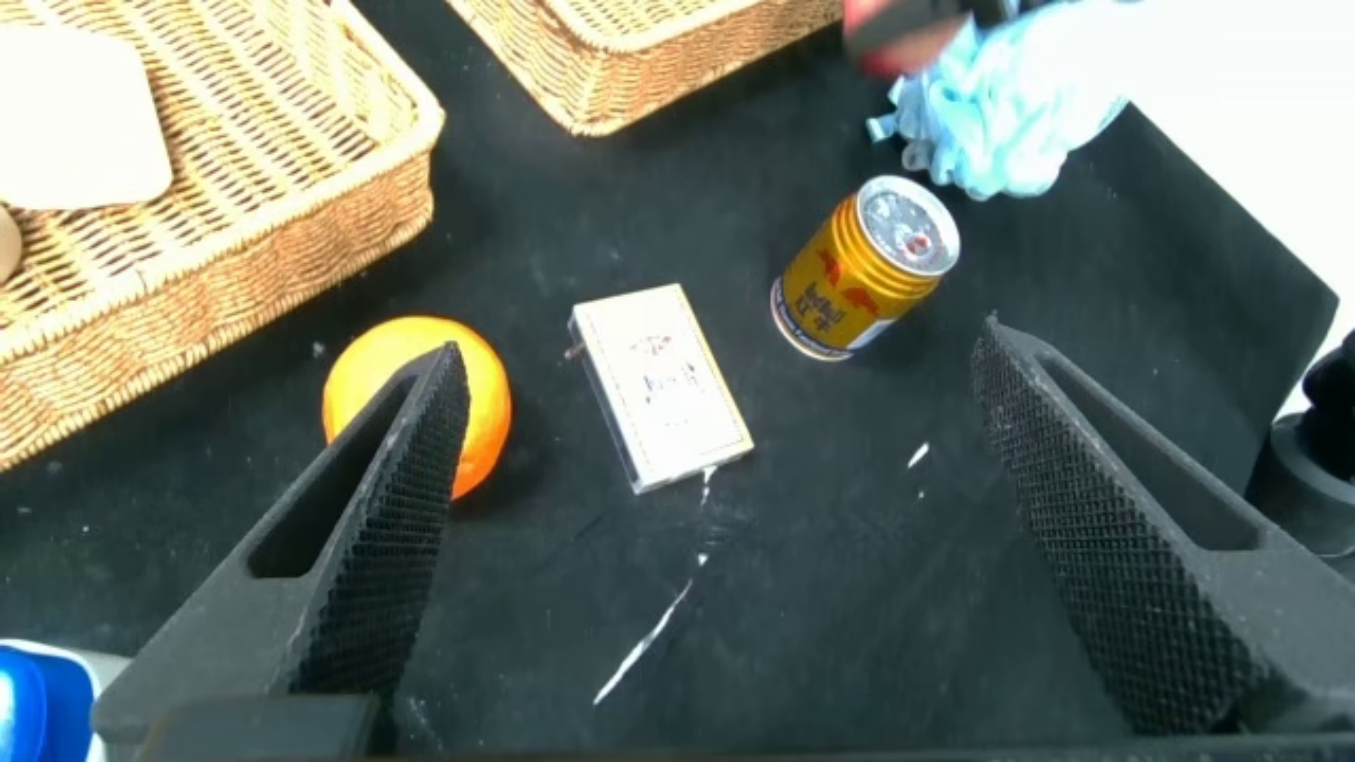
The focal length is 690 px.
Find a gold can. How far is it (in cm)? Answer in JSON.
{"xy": [869, 267], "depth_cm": 33.6}
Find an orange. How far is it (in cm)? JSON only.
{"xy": [407, 337], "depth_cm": 25.7}
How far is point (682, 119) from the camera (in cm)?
44.3
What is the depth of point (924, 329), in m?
0.435
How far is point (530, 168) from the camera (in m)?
0.389
